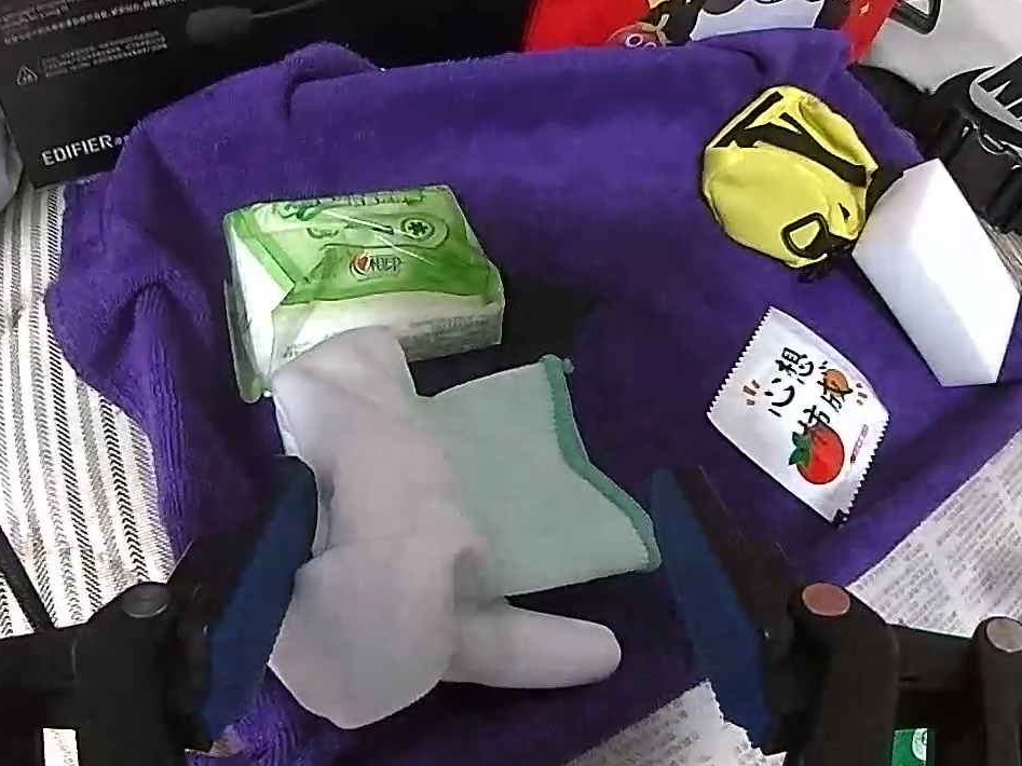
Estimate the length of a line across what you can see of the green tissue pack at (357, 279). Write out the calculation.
True span ~ 7.6 cm
Endpoints: (229, 309), (482, 250)
Span in pixels = sqrt((482 - 229)**2 + (309 - 250)**2) = 260 px
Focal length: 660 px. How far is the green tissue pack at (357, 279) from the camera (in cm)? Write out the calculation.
Distance = focal length * true span / span in pixels = 660 * 7.6 / 260 = 19.3 cm
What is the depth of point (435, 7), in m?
0.231
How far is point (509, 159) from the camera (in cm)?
25.3
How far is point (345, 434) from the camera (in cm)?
14.1
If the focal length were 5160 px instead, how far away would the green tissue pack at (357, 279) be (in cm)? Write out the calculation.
Distance = focal length * true span / span in pixels = 5160 * 7.6 / 260 = 150.8 cm
